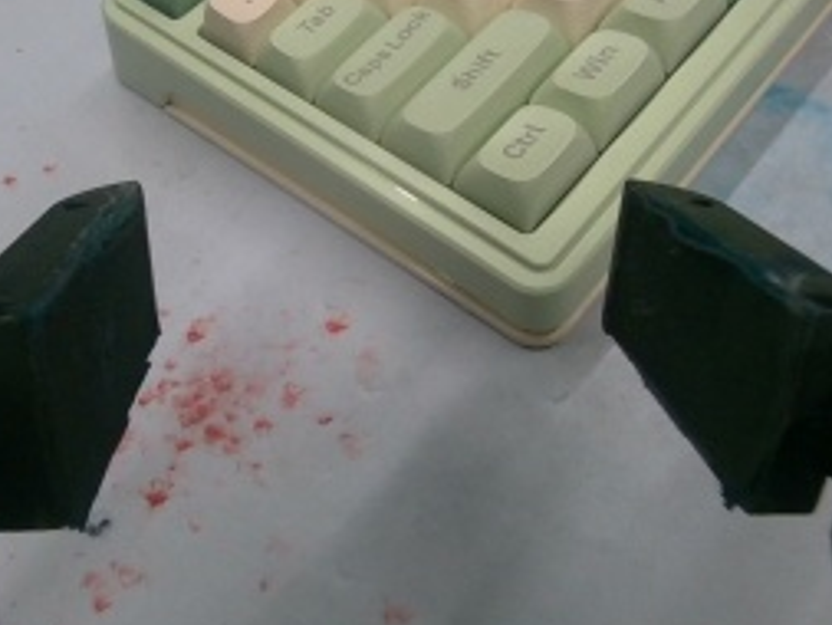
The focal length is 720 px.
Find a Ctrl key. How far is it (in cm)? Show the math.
Pixel: (537, 156)
Edges: (490, 208), (568, 119)
Apparent span = sqrt((568 - 490)**2 + (208 - 119)**2) = 118 px
Physical span ~ 2.2 cm
Distance = focal length * physical span / apparent span = 720 * 2.2 / 118 = 13.4 cm
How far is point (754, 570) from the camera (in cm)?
11.4
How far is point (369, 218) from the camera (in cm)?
15.2
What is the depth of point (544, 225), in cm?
13.0
